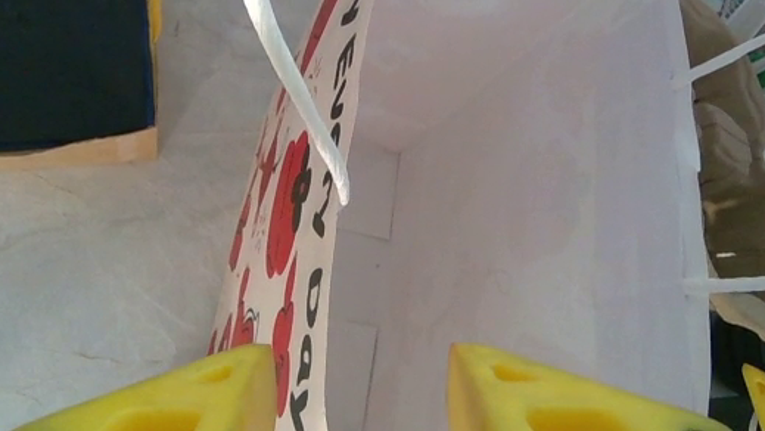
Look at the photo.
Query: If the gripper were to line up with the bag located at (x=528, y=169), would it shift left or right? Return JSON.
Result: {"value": "right"}
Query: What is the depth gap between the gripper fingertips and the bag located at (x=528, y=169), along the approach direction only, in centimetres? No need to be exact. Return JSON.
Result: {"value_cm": 18}
